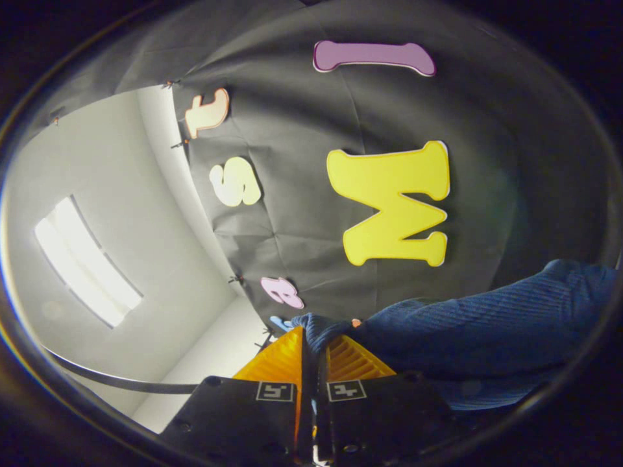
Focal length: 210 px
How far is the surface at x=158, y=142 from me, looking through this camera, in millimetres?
1348
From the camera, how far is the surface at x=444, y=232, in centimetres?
42.4
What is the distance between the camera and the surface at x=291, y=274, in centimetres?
77.9
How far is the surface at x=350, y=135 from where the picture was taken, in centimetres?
43.6
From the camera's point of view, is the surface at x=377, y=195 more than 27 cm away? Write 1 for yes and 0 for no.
1
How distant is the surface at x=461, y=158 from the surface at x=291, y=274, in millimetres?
693
